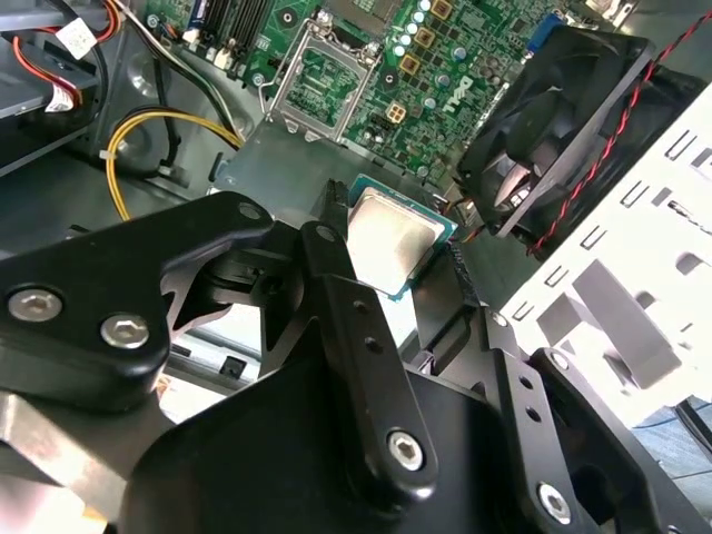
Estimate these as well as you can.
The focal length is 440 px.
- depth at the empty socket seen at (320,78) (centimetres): 29.5
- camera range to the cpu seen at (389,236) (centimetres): 14.8
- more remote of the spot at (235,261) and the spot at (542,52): spot at (542,52)
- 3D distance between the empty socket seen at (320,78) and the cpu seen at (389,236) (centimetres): 19.0
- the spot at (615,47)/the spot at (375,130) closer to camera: spot at (615,47)
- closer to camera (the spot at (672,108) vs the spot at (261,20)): spot at (672,108)
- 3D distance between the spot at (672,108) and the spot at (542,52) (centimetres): 9.2
